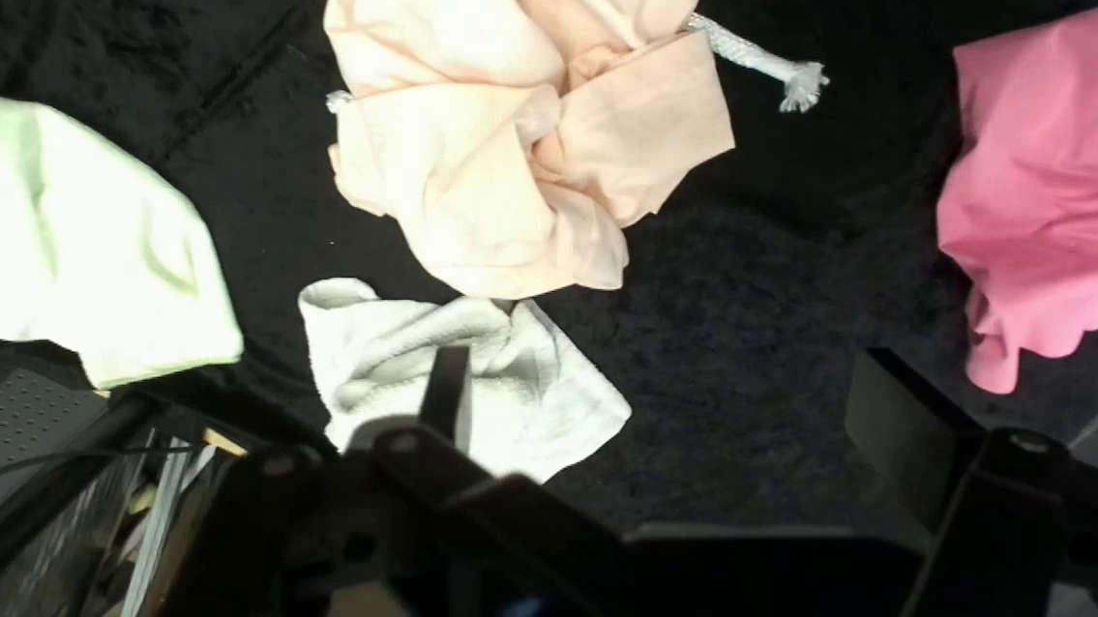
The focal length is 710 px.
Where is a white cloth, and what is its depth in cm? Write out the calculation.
Location: (549, 410)
Endpoints: (311, 363), (626, 402)
Span in pixels = sqrt((626 - 311)^2 + (402 - 363)^2) = 317 px
Real span: about 22.2 cm
Depth = focal length * real span / span in pixels = 710 * 22.2 / 317 = 49.7 cm
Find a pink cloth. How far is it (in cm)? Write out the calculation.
Location: (532, 120)
Endpoints: (338, 116), (720, 88)
Span in pixels = sqrt((720 - 338)^2 + (116 - 88)^2) = 383 px
Real span: about 21.6 cm
Depth = focal length * real span / span in pixels = 710 * 21.6 / 383 = 40.0 cm
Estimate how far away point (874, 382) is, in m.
0.150
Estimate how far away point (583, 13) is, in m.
0.374
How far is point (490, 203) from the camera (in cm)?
36.4
